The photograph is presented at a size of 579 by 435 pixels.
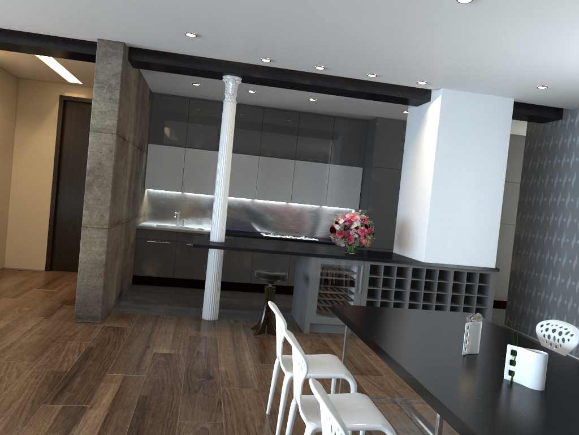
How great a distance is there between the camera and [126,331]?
5.21m

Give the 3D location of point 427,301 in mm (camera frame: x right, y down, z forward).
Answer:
(1702, 1031, 6200)

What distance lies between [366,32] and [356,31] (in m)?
0.08

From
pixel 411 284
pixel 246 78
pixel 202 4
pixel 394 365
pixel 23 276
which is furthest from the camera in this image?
pixel 23 276

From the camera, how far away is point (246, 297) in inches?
296

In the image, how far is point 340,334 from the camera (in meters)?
5.91

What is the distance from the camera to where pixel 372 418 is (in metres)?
2.56

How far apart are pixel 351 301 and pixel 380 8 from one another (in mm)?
3334

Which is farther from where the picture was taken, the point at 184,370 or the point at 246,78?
the point at 246,78

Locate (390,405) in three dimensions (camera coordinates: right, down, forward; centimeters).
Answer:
(79, 147, 393)

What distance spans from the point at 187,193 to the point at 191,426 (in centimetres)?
561

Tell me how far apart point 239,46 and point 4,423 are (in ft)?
12.4

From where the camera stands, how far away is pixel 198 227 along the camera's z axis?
8.34 metres

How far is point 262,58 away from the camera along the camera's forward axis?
212 inches

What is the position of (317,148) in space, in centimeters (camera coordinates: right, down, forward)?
(47, -115, 841)

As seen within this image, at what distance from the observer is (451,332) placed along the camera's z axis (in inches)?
135

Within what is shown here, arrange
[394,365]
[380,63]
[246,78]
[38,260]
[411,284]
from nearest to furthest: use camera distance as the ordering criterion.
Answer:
[394,365]
[380,63]
[246,78]
[411,284]
[38,260]

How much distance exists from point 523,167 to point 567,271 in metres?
1.72

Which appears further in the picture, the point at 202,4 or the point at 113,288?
the point at 113,288

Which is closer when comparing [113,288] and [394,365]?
[394,365]

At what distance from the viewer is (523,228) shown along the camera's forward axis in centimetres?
707

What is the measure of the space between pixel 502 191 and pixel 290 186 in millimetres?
3448

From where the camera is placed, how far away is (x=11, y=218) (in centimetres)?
791
